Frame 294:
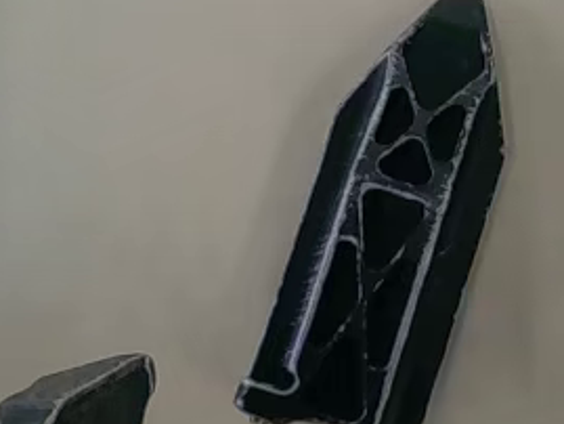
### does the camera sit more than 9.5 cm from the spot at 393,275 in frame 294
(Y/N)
Y

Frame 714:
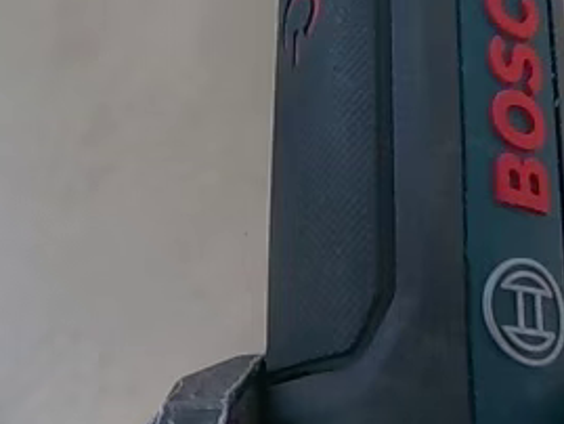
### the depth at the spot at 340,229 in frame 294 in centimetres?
12.0

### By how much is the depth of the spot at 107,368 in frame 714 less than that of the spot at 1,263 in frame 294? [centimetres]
2.1

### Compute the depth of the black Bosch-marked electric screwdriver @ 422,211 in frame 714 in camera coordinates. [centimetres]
8.4

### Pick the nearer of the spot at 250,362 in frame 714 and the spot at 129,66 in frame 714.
spot at 250,362 in frame 714

